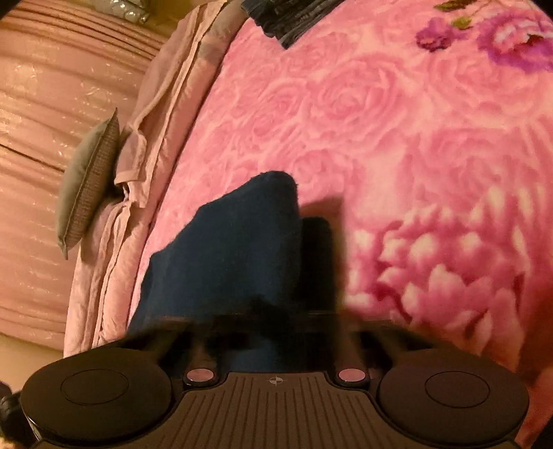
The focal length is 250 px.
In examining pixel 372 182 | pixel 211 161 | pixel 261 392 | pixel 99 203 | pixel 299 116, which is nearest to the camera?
pixel 261 392

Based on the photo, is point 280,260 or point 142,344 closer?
point 142,344

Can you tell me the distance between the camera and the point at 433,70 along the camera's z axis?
14.7cm

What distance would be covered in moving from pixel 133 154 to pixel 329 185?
0.57 meters

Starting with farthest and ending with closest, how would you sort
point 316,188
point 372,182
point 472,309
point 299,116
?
point 299,116, point 316,188, point 372,182, point 472,309

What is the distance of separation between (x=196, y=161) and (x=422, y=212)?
0.47 metres

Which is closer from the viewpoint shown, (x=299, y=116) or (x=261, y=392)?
(x=261, y=392)

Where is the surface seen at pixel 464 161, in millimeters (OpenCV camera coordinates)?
(118, -49, 124)

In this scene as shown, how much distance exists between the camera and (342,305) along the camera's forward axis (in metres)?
0.17

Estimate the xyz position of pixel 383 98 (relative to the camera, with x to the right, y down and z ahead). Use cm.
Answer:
(9.3, -12.2, 18.4)

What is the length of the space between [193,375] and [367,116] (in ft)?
0.72

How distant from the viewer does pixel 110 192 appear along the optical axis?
0.63 meters

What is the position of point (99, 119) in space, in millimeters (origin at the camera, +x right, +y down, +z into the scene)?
(-1205, -829, 1329)

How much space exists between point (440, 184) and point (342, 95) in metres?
0.15

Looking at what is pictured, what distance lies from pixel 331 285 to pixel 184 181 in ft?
1.48

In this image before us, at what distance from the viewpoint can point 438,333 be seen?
0.12 metres

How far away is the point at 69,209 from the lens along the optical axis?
520 mm

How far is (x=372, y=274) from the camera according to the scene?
0.16 metres

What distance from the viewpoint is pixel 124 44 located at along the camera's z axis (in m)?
1.20

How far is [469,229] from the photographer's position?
116 millimetres

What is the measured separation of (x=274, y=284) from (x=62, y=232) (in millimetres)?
678

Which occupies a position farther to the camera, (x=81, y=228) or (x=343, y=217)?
(x=81, y=228)

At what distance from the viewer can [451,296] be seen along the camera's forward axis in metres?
0.12
